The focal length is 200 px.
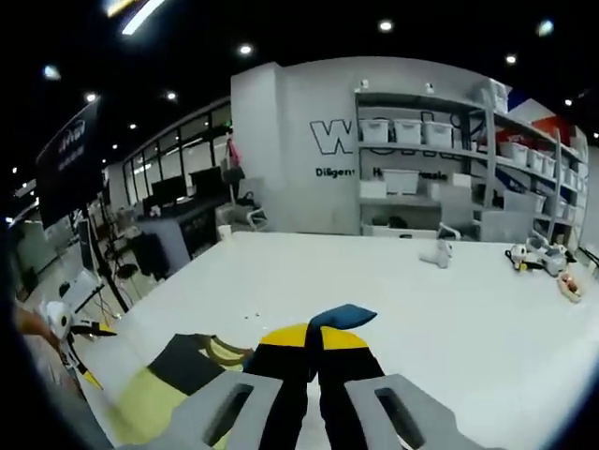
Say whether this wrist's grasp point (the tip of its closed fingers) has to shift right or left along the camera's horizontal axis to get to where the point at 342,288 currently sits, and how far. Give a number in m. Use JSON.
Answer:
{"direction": "right", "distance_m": 0.088}

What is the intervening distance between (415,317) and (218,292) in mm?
621

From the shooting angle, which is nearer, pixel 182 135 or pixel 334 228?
pixel 334 228

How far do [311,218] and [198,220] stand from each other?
4.930 feet

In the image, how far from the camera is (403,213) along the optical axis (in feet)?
7.521

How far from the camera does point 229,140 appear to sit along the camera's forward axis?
225.9 cm

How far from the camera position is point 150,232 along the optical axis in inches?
78.61

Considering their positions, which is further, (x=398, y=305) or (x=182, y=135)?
(x=182, y=135)

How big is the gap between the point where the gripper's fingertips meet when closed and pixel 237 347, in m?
0.398

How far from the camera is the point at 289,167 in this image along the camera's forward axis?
8.420 ft

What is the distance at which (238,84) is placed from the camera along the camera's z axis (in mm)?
2010

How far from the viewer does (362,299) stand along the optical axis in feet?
1.796

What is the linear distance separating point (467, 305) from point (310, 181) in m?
2.384

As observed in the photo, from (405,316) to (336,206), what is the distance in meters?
2.240

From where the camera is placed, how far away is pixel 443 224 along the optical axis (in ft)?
4.667

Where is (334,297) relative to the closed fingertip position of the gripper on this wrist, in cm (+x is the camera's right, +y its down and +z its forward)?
(6.0, 13.3, 44.1)

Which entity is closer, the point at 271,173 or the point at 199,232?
the point at 199,232

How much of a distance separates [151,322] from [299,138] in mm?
2516

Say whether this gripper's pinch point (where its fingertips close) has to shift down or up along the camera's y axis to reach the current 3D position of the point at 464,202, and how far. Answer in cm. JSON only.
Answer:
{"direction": "up", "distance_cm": 36.7}

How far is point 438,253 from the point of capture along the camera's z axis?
666 millimetres

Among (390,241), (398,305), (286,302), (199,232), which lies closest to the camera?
(398,305)

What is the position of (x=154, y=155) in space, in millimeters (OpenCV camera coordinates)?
(-4114, -2093, 3717)

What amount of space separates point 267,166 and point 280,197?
439mm

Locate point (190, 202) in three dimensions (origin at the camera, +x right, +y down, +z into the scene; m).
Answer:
(-1.766, -0.476, 2.506)

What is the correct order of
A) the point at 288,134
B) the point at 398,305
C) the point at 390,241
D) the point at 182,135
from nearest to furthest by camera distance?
the point at 398,305
the point at 390,241
the point at 288,134
the point at 182,135

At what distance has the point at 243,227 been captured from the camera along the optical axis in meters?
2.179

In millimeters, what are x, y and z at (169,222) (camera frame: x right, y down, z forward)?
(-1603, -134, 1844)
